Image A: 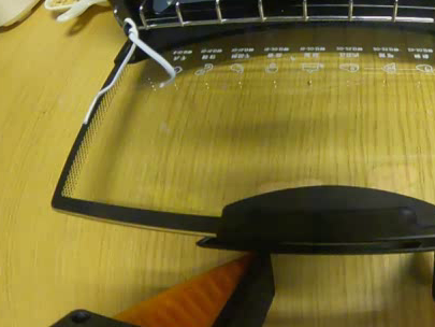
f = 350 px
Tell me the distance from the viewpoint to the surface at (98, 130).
9.9 inches.

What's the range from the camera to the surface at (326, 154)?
7.6 inches.

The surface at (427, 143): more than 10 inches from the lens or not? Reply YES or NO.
NO.

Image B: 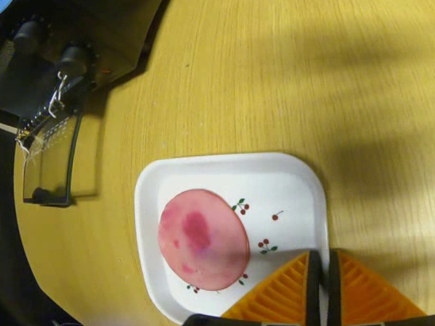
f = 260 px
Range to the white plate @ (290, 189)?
6.4 inches.

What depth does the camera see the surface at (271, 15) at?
7.9 inches.

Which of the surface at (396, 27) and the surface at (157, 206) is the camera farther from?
The surface at (157, 206).

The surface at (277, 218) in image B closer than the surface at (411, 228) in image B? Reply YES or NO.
NO.

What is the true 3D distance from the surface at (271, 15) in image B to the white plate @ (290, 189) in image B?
7.0 inches.

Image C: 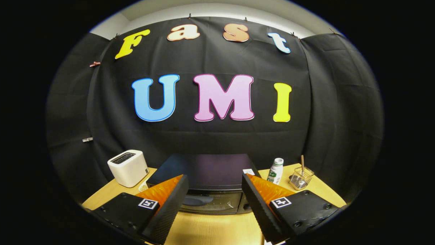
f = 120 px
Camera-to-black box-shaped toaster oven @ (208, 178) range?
11.3 inches.

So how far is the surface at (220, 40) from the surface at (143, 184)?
43.1 inches.

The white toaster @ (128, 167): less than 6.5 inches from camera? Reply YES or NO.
NO.

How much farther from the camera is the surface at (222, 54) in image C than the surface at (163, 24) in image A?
17.0 inches.

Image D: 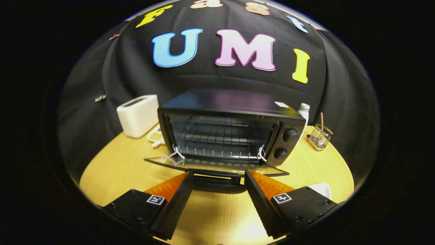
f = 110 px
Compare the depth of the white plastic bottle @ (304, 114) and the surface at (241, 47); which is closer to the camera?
The white plastic bottle @ (304, 114).

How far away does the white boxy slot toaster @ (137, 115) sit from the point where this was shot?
14.4 inches.

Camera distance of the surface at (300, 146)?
15.4 inches.

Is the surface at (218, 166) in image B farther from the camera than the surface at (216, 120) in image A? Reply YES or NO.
NO.

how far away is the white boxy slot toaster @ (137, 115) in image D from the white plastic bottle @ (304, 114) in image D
25.5 inches.

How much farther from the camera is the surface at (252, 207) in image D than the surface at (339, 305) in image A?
1.3 inches.

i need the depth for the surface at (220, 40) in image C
24.8 inches.

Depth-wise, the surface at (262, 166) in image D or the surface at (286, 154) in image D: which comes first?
The surface at (286, 154) in image D.

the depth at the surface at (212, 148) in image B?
8.1 inches.

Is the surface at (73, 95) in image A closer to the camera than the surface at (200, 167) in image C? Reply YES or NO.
YES.

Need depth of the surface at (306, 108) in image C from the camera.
29.5 inches.

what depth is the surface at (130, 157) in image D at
12.6 inches.

